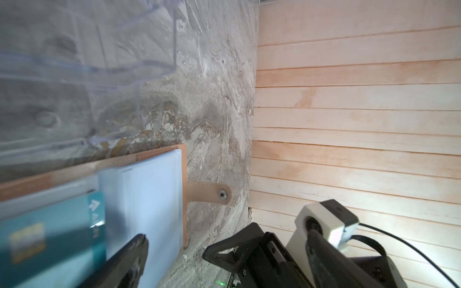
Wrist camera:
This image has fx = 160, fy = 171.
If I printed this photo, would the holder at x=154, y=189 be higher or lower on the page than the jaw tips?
higher
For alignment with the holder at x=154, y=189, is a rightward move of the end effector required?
no
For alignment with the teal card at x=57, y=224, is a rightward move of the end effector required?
no
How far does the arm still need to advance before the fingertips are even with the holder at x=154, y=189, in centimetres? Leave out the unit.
3.2
